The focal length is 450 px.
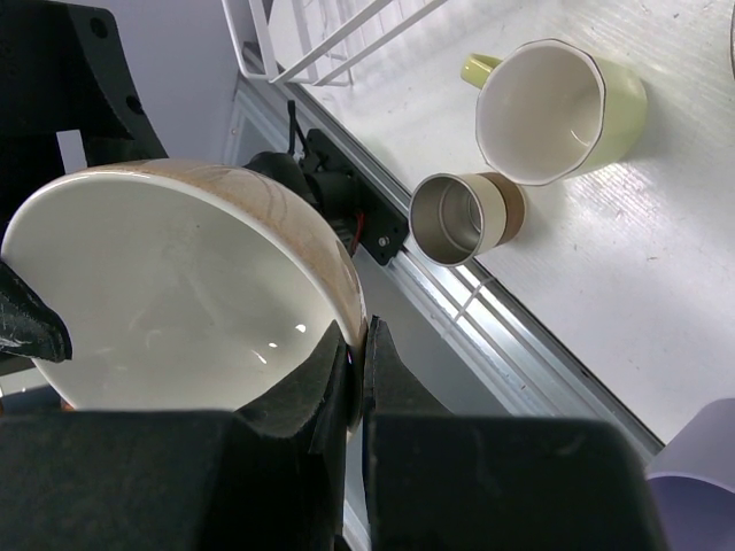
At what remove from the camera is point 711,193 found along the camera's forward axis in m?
0.308

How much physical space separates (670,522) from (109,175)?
36.3 cm

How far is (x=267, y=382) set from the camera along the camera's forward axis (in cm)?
17.9

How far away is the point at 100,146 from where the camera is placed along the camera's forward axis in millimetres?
184

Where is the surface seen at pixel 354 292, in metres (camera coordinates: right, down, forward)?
(-0.006, 0.006, 0.129)

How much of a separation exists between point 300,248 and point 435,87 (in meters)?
0.388

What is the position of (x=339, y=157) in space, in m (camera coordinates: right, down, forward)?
(-0.045, -0.142, 0.560)

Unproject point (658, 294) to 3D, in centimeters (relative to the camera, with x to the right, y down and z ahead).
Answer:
(21.8, 1.7, 34.6)

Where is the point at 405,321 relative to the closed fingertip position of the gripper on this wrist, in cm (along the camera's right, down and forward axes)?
(4.2, 4.2, 40.7)

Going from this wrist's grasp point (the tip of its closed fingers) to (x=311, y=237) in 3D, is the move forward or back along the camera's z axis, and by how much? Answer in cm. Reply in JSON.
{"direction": "back", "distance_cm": 2.7}

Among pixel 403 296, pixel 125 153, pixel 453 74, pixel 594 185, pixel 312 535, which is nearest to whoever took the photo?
pixel 312 535

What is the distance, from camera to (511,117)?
307 mm

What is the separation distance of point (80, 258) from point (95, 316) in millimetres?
24

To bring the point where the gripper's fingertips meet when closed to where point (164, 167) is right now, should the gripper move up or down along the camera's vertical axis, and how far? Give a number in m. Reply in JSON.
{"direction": "up", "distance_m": 0.046}

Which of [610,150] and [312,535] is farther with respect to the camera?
[610,150]

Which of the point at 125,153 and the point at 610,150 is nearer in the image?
the point at 125,153

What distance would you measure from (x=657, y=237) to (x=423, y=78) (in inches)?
10.39

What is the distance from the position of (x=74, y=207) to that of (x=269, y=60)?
15.26 inches

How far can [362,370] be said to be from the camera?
9.8 centimetres

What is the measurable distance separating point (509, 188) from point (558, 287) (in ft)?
0.326

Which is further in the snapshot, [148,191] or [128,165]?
[148,191]

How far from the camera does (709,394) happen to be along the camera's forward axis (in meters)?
0.337

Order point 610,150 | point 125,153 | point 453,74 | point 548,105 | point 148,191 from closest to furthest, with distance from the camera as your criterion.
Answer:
1. point 148,191
2. point 125,153
3. point 610,150
4. point 548,105
5. point 453,74

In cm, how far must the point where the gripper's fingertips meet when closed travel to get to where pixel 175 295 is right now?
7.4

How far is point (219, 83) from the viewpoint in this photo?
2.224ft

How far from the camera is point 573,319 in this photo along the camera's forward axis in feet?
1.315

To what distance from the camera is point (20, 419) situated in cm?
3.4
